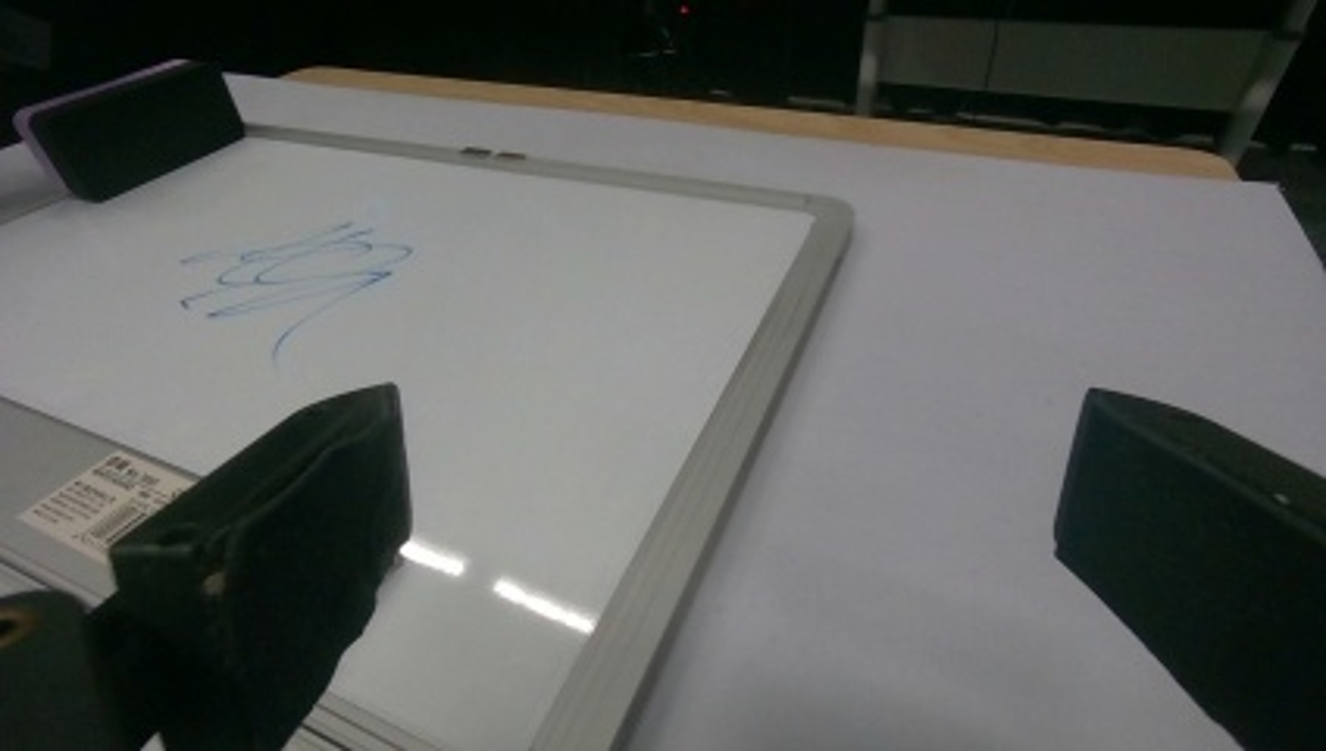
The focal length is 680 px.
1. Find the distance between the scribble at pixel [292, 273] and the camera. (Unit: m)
That's 0.315m.
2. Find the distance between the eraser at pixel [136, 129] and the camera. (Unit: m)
That's 0.395m.
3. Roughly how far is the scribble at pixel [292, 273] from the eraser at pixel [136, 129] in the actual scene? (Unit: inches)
Straight line: 7.3in.
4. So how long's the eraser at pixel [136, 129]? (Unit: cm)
11.0cm, roughly.
